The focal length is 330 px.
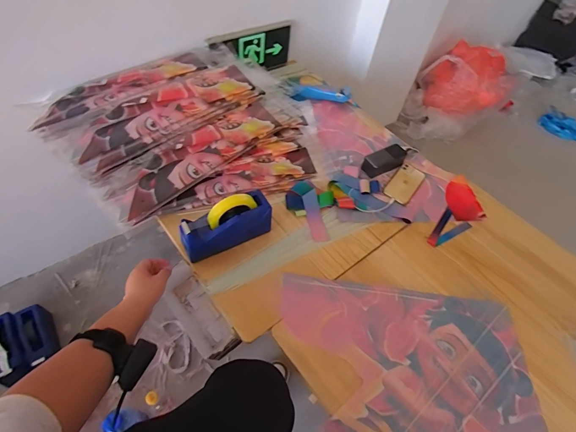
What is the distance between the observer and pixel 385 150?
0.951 meters

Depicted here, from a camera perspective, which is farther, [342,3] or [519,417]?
[342,3]

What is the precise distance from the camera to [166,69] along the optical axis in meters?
0.896

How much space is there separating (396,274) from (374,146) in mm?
434

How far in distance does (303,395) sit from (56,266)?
0.976m

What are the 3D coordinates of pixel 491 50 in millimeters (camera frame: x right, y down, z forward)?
(1047, -853, 1702)

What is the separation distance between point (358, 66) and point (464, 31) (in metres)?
1.011

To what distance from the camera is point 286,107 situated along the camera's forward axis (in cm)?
99.8

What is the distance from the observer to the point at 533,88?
82.65 inches

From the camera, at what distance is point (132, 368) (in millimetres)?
491

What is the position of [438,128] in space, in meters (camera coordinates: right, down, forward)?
(0.826, -0.478, 1.814)

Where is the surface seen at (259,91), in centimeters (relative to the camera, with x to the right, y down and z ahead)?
(-8.2, -35.5, 94.6)

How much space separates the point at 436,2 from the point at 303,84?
0.798 meters

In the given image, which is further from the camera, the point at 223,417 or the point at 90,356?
the point at 223,417

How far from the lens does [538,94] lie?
2.080 meters

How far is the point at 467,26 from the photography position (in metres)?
1.938

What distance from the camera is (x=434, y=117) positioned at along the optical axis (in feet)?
6.181

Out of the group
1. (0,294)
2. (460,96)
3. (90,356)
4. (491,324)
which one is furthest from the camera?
(460,96)

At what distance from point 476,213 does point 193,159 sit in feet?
2.504

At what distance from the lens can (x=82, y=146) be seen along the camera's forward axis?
30.31 inches

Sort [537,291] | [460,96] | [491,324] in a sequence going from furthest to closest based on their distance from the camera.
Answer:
[460,96], [537,291], [491,324]

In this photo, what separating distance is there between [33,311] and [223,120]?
0.832 metres
